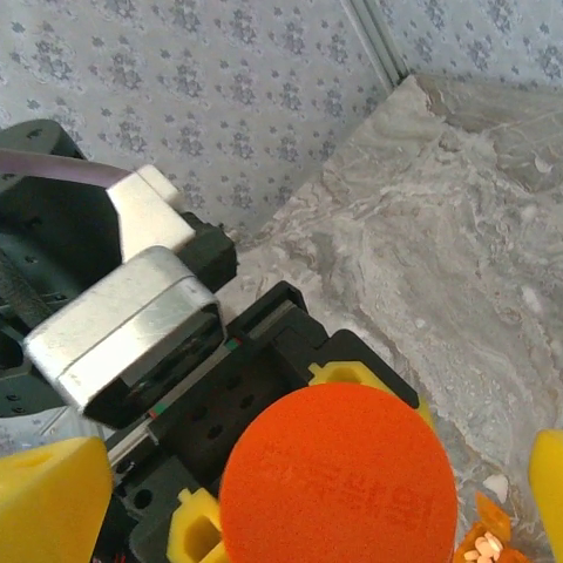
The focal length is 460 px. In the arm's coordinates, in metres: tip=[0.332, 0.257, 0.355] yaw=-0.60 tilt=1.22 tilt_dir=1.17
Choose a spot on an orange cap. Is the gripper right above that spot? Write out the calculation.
Orange cap: at (338, 475)
Where the gripper would land: (332, 463)
Offset right in the image ≈ 0.000 m
Offset up in the image ≈ -0.002 m
Image right, in the arm's axes = (cos(yaw), sin(yaw)) = (cos(-0.60), sin(-0.60)) = (0.825, -0.565)
Image up, in the arm's axes = (-sin(yaw), cos(yaw)) = (0.565, 0.825)
Move = offset right · image right + offset up · image up = 0.000 · (0.825, -0.565) + (-0.002) · (0.565, 0.825) = (-0.001, -0.002) m
New position = tip + move = (0.332, 0.257) + (-0.001, -0.002) = (0.331, 0.255) m
Length of the move = √((-0.001)² + (-0.002)²) = 0.002 m
Lined up (within 0.02 m)? 0.002 < 0.02, so yes
